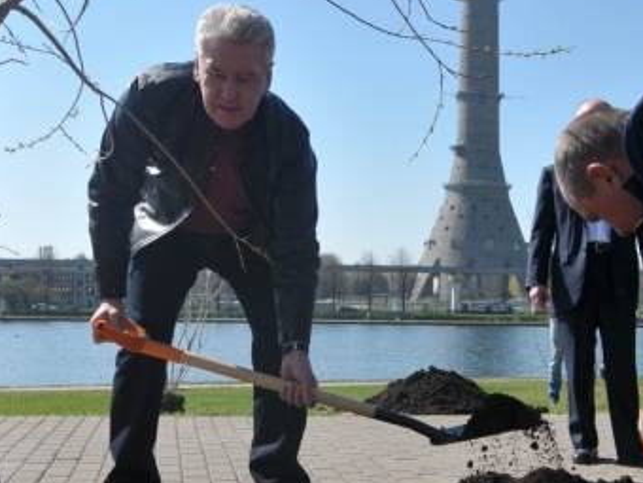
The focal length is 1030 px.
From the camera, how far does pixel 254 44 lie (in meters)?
4.12

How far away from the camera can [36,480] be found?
20.2 ft

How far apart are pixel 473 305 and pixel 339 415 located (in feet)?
190

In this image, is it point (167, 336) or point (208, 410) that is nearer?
point (167, 336)

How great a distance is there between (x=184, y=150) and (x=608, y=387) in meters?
3.44

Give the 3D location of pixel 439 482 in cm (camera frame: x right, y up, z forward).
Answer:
(70, -142, 598)

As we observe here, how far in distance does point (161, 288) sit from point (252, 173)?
0.66m

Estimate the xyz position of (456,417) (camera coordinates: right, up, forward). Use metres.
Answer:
(1.39, -1.81, 10.49)

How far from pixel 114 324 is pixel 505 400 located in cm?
193

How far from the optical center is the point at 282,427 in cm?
469

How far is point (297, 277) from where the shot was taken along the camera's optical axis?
4.54m

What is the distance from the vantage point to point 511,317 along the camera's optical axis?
55.8 meters

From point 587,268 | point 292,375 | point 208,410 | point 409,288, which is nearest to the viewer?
point 292,375

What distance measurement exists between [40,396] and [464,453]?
874 centimetres

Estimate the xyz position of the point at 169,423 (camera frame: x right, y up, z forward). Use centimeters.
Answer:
(-139, -167, 953)

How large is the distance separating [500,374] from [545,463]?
738 inches

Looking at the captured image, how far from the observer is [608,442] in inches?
309

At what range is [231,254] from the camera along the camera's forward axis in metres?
4.81

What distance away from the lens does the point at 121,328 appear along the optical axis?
167 inches

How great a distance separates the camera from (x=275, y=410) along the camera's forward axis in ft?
15.5

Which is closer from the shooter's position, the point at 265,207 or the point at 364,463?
the point at 265,207

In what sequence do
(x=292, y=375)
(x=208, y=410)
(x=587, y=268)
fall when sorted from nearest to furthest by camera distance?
1. (x=292, y=375)
2. (x=587, y=268)
3. (x=208, y=410)
